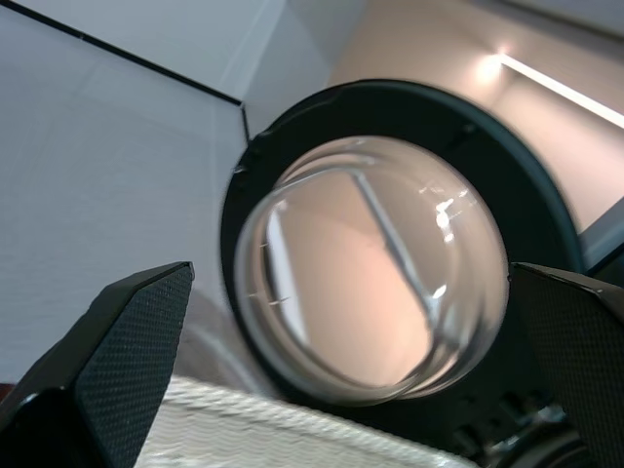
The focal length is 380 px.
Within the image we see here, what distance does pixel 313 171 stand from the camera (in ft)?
1.207

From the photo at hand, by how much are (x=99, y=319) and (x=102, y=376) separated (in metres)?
0.012

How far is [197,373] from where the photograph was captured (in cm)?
65.0

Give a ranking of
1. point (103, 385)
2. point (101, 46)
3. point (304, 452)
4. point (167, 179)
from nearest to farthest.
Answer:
1. point (103, 385)
2. point (304, 452)
3. point (167, 179)
4. point (101, 46)

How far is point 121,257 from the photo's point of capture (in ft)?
2.487

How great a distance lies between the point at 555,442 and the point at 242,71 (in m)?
1.568

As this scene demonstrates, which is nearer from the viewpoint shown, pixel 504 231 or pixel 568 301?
pixel 568 301

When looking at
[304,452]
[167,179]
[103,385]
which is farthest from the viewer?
[167,179]

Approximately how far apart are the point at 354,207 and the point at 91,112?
3.401 feet

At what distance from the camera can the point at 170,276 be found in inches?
3.78

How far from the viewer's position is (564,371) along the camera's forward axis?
0.086 m

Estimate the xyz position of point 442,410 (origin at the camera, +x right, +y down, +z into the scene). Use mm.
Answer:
(133, 172, 371)

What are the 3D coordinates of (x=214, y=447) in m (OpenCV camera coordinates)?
(-0.062, 0.139, 0.250)

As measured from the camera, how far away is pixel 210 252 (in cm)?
89.2

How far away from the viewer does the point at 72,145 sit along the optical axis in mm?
935

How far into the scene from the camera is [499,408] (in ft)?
1.123

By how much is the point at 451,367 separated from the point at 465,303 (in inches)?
2.45

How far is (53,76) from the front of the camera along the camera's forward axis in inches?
44.25

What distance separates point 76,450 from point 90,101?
4.240 feet

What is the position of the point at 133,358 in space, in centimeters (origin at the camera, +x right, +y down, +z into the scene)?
(-3.6, 2.5, 7.8)

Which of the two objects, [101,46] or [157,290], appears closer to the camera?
[157,290]

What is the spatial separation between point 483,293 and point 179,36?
149.7cm

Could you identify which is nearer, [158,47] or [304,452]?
[304,452]
